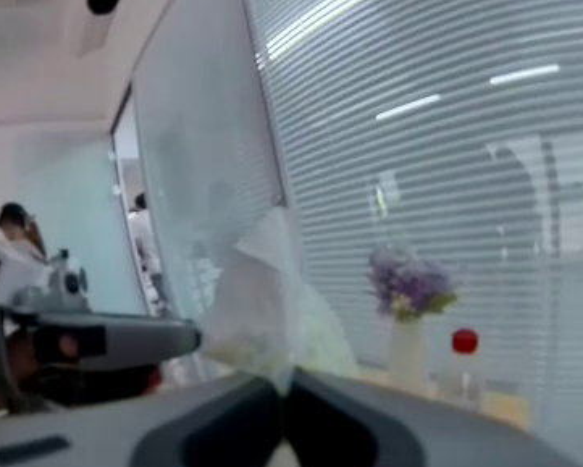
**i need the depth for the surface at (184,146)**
The distance between the lens and the surface at (184,146) is 0.93 meters.

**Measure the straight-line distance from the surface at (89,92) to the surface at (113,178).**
Straight-line distance, the surface at (89,92) to the surface at (113,178): 0.82 meters.

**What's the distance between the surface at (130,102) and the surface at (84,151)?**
The actual distance between the surface at (130,102) and the surface at (84,151) is close to 0.75 meters.

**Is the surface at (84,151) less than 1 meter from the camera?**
Nope.

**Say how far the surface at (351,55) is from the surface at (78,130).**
The segment joining the surface at (351,55) and the surface at (78,130) has a length of 2.51 meters.

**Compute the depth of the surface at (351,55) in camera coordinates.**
The z-distance from the camera to the surface at (351,55) is 0.45 meters.

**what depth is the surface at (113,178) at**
In camera coordinates, the surface at (113,178) has a depth of 1.93 meters.

